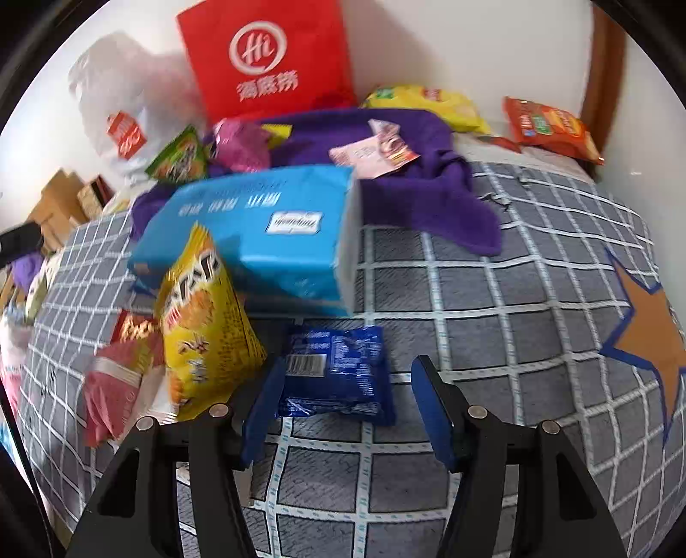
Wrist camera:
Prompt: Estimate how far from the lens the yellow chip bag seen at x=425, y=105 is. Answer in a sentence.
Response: The camera sees the yellow chip bag seen at x=425, y=105 at a depth of 29.0 cm.

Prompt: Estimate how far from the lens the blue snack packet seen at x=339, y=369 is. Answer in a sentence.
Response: The camera sees the blue snack packet seen at x=339, y=369 at a depth of 12.5 cm.

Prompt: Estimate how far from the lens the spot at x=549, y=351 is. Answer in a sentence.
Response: The camera sees the spot at x=549, y=351 at a depth of 12.6 cm.

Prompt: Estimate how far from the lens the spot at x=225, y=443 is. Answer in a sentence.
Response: The camera sees the spot at x=225, y=443 at a depth of 6.1 cm.

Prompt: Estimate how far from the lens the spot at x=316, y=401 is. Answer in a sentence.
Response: The camera sees the spot at x=316, y=401 at a depth of 12.1 cm.

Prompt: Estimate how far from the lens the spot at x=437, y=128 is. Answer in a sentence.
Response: The camera sees the spot at x=437, y=128 at a depth of 24.5 cm.

